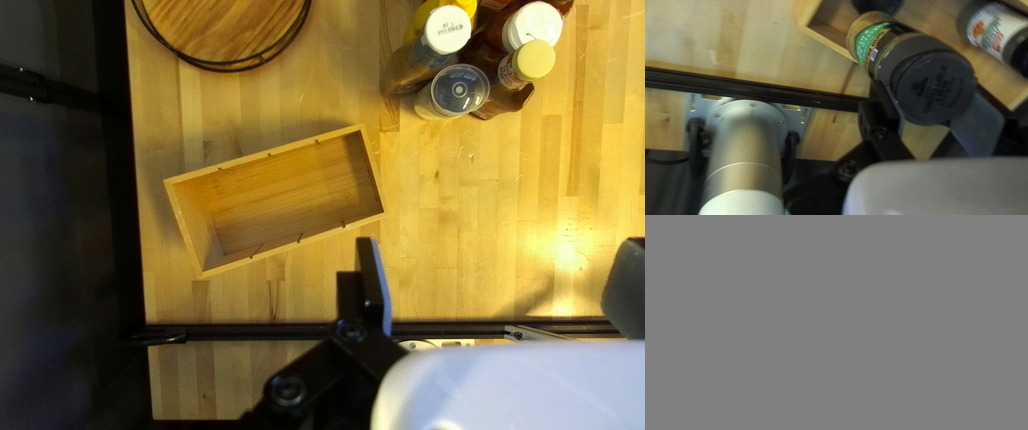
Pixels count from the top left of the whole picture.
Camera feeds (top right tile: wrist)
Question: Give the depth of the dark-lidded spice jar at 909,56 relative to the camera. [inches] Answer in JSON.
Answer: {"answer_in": 5.4}

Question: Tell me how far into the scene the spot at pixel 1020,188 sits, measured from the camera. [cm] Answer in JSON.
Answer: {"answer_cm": 8.4}

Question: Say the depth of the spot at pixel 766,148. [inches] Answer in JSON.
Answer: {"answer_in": 15.3}

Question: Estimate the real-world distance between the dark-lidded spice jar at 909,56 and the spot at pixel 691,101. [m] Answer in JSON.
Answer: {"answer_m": 0.351}

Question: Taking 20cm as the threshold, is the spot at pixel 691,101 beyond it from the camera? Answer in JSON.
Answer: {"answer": true}

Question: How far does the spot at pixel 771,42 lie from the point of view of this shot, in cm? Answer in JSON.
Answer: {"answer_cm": 37.0}

